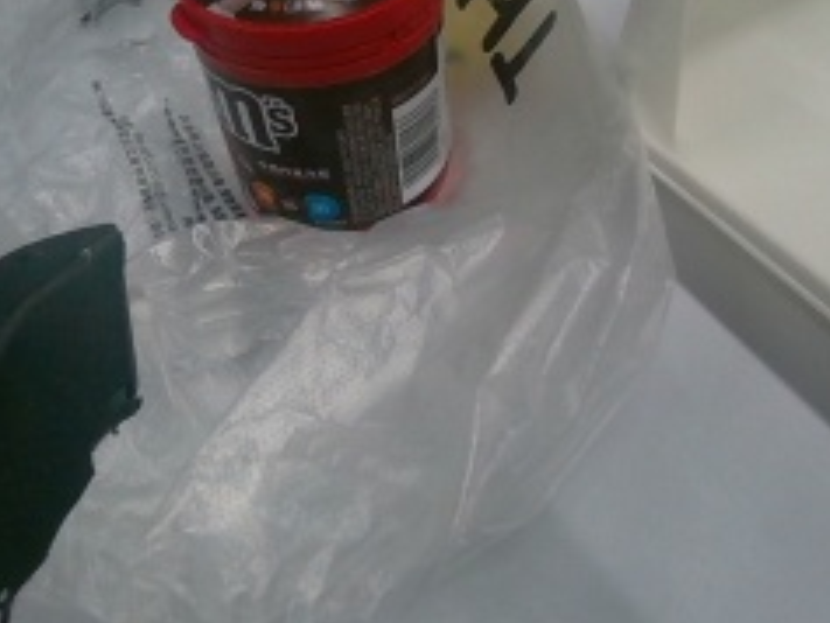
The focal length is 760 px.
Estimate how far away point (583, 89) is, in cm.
17.9
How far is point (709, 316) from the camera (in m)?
0.19
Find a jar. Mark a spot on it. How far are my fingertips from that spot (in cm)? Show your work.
Where the fingertips would meet: pixel (493, 249), depth ≈ 11.2 cm
Jar: pixel (316, 57), depth ≈ 16.8 cm
Ahead = object depth - fingertip depth = 16.8 - 11.2 = 5.6 cm
Right of the fingertips ≈ -3.4 cm
Down from the fingertips ≈ -3.9 cm
Total distance = sqrt(ahead^2 + right^2 + down^2) = sqrt(5.6^2 + (-3.4)^2 + (-3.9)^2) = 7.6 cm
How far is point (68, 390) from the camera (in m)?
0.07
